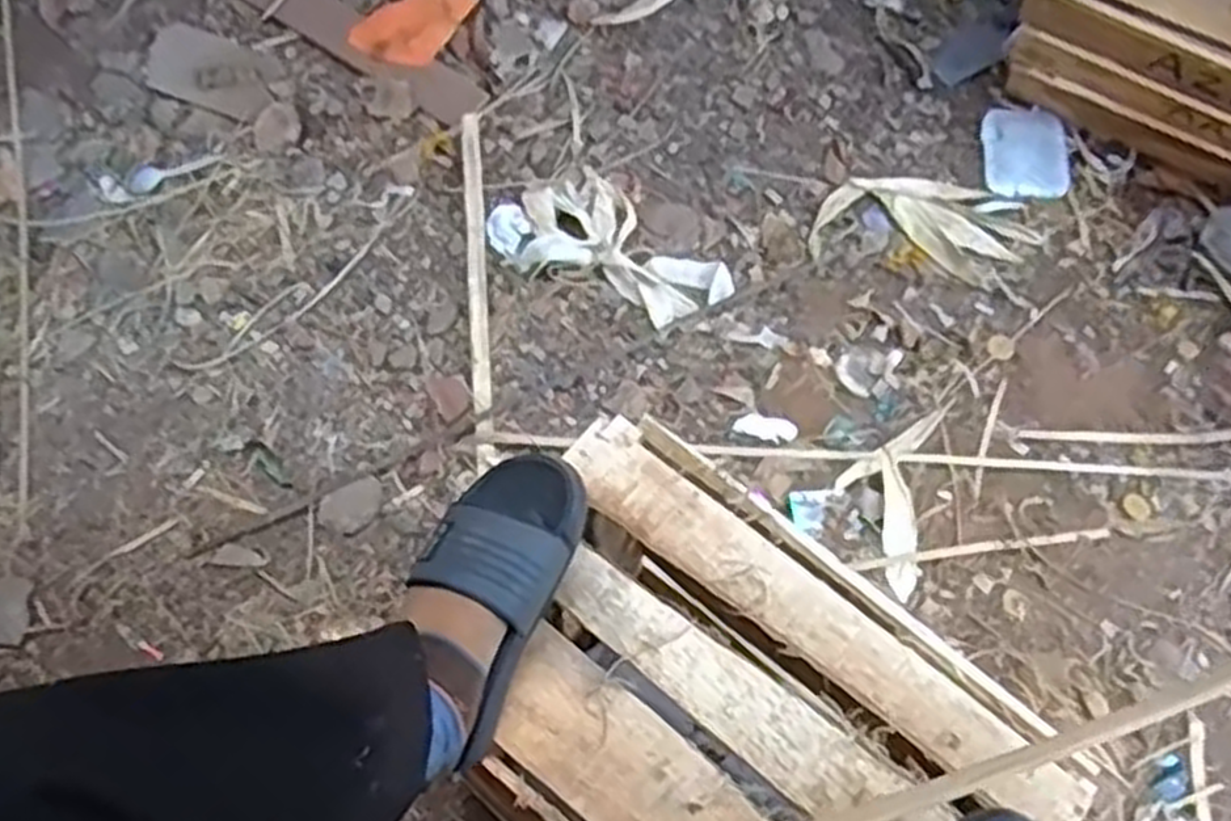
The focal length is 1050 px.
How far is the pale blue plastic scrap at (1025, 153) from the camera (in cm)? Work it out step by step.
Edges: (1025, 108), (1025, 200)
Physical size ≈ 14.0 cm
Size in pixels = 200 − 108 = 92 px
Depth = focal length × physical size ÷ size in pixels = 1050 × 14.0 ÷ 92 = 159.8 cm
